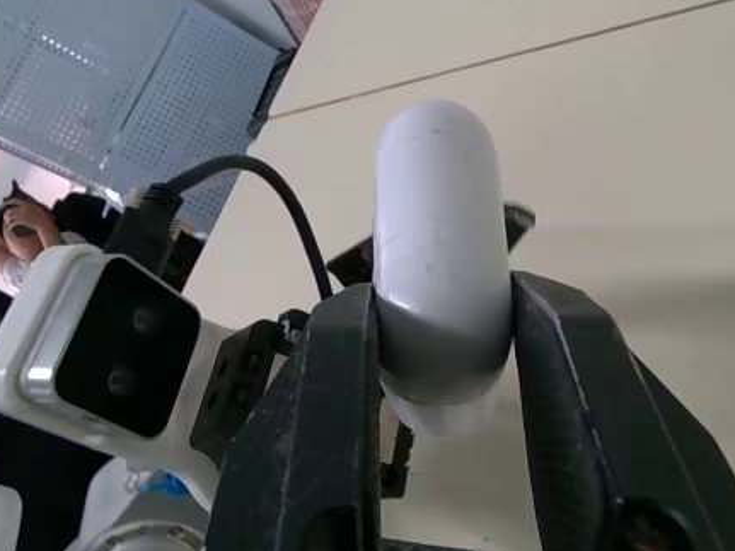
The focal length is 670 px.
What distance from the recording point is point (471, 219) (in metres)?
0.095

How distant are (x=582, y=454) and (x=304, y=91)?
2.279ft

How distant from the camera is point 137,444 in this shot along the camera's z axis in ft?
0.615

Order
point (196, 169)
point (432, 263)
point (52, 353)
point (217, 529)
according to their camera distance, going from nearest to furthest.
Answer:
point (217, 529), point (432, 263), point (52, 353), point (196, 169)

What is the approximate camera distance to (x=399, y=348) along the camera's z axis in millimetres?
92

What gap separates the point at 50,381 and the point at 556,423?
0.130 metres

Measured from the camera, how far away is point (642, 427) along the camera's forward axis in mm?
65

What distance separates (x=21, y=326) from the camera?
0.547ft

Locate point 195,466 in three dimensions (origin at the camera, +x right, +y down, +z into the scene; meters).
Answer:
(-0.051, 0.056, 0.202)

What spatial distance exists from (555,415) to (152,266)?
15.2 centimetres

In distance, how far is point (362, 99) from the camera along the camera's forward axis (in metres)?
0.564

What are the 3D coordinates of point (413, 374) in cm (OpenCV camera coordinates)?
(0.6, 1.4, 9.3)

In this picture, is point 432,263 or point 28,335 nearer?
point 432,263

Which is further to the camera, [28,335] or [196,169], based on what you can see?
[196,169]

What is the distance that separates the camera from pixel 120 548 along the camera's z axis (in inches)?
9.76

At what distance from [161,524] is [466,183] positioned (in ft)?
0.679

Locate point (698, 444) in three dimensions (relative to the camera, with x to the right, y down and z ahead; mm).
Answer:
(33, 17, 65)

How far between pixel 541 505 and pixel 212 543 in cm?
3.8

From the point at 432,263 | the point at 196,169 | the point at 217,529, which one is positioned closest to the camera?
the point at 217,529

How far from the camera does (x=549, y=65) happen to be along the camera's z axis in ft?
1.183

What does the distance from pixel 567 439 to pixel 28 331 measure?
14.1cm

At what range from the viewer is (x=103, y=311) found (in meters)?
0.175

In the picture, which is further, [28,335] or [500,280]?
[28,335]
